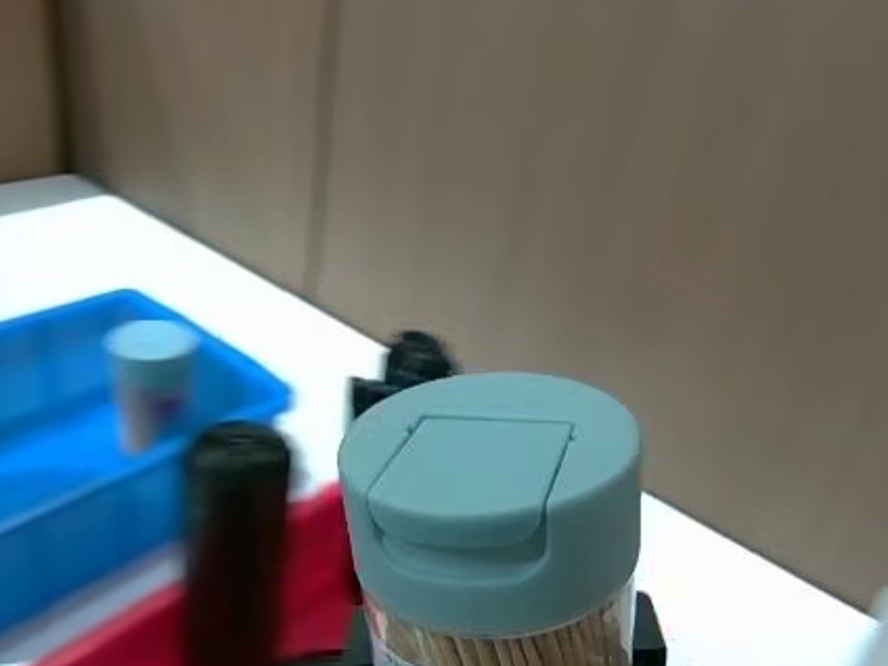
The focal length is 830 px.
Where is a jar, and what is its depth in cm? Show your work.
Pixel: (489, 484)
Endpoints: (368, 598), (631, 582)
Size in the image = √((631 − 368)² + (598 − 582)²) = 263 px
Actual size ≈ 3.8 cm
Distance = focal length × actual size / size in the image = 830 × 3.8 / 263 = 12.0 cm
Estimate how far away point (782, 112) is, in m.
0.46
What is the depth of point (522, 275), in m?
0.61
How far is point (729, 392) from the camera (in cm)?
53.8
